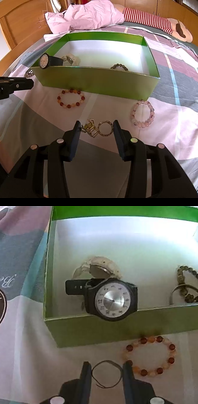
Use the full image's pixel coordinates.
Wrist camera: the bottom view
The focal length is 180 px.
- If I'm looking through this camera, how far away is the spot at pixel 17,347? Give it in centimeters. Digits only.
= 19.8
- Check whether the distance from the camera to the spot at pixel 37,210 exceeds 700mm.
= no
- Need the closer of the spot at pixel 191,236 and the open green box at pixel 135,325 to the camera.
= open green box at pixel 135,325
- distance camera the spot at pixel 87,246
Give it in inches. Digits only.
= 11.4
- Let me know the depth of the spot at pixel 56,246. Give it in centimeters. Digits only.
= 26.2
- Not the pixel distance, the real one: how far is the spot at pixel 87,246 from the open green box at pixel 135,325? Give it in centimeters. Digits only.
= 17.2
